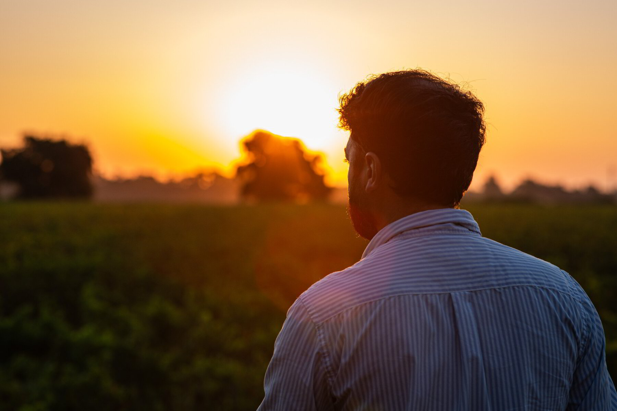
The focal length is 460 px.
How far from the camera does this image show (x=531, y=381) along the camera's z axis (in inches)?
48.2

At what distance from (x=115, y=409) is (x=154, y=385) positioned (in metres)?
0.82

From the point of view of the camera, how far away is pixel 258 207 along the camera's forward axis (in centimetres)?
2145

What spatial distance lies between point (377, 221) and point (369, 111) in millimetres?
324

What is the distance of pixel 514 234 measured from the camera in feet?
49.1

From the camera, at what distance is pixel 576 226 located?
52.4ft

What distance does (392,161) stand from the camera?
51.6 inches

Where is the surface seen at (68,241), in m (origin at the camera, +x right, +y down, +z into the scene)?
(-6.86, 1.03, 13.24)

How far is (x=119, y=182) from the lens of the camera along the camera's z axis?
66688 millimetres

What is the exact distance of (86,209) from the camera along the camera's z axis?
61.0 ft

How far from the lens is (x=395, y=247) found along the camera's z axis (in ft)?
4.14

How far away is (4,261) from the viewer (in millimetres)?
11391

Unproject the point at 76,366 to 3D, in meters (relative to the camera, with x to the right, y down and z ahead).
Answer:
(-3.83, 2.66, 7.66)

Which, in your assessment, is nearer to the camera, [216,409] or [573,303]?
[573,303]

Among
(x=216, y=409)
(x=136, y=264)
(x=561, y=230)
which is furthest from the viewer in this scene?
(x=561, y=230)

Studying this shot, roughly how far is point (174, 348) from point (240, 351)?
4.06ft

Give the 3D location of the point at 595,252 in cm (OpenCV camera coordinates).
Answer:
(850, 139, 1376)

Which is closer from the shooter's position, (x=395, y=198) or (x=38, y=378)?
(x=395, y=198)

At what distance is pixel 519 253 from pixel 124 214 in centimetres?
1828

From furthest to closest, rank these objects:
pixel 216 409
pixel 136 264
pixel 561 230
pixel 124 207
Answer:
pixel 124 207 > pixel 561 230 > pixel 136 264 > pixel 216 409

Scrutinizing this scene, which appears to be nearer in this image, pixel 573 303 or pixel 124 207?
pixel 573 303

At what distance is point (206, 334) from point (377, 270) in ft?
26.9

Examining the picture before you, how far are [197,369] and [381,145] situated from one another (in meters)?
7.13
